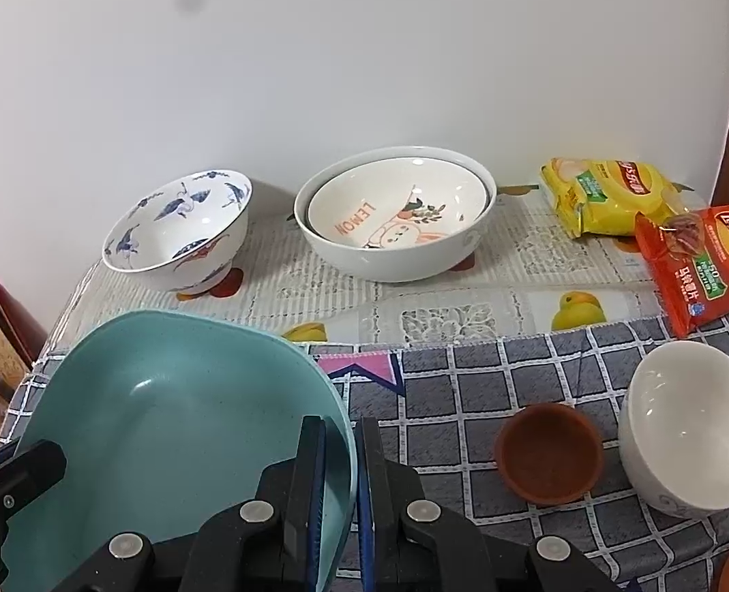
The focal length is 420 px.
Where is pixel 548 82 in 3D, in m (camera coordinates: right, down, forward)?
(0.219, -0.253, 0.416)

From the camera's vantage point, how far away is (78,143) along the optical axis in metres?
0.441

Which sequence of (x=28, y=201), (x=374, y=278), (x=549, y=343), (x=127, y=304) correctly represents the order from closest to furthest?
(x=549, y=343) < (x=374, y=278) < (x=127, y=304) < (x=28, y=201)

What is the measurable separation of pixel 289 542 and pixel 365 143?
0.466 m

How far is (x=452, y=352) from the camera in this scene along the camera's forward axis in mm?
330

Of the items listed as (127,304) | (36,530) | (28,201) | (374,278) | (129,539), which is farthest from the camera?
(28,201)

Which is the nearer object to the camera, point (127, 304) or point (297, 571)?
point (297, 571)

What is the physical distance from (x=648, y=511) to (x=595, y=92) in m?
0.455

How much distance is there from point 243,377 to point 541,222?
0.400 m

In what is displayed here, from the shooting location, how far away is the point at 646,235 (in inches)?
13.20

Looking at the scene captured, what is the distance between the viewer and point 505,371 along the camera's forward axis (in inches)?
12.27

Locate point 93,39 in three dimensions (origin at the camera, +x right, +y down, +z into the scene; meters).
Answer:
(-0.314, -0.315, 0.354)

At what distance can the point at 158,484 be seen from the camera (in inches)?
5.37

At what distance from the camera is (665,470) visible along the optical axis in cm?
21.3

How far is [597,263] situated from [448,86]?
0.251 meters

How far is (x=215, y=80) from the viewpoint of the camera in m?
0.413

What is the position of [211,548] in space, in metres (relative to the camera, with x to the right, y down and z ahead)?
(-0.026, 0.044, 0.060)

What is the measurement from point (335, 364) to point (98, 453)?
8.42 inches

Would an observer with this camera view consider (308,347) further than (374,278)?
No

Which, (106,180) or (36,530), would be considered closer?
(36,530)

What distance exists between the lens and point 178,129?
44.8 cm

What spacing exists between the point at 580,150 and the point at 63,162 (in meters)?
0.693

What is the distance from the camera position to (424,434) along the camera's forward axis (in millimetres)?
285
